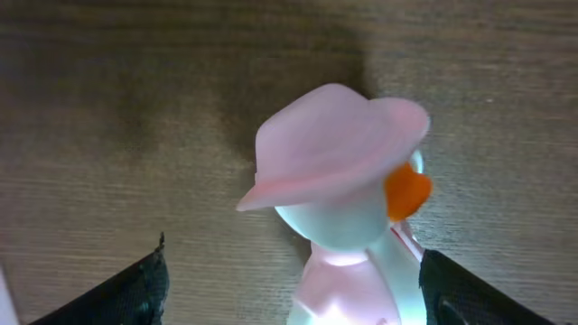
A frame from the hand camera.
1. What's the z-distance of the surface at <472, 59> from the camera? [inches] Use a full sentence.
The photo places the surface at <472, 59> at a depth of 4.8 inches.
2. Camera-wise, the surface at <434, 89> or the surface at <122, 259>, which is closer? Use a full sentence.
Of the surface at <434, 89> and the surface at <122, 259>, the camera is closer to the surface at <434, 89>.
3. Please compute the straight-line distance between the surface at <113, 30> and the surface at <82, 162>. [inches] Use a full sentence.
The actual distance between the surface at <113, 30> and the surface at <82, 162> is close to 2.3 inches.
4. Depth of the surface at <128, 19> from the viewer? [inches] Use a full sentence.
The distance from the camera to the surface at <128, 19> is 4.5 inches.
